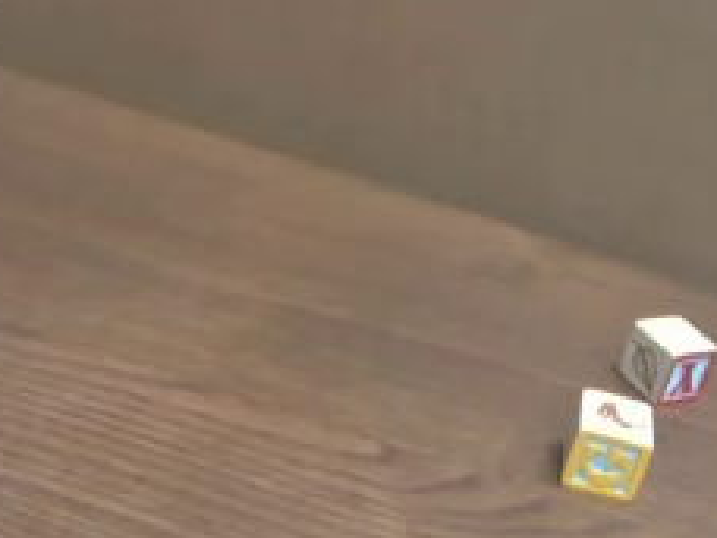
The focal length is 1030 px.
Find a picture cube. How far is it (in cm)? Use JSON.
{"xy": [671, 353], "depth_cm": 47.4}
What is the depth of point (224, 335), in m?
0.445
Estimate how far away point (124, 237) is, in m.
0.493
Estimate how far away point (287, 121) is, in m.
0.645
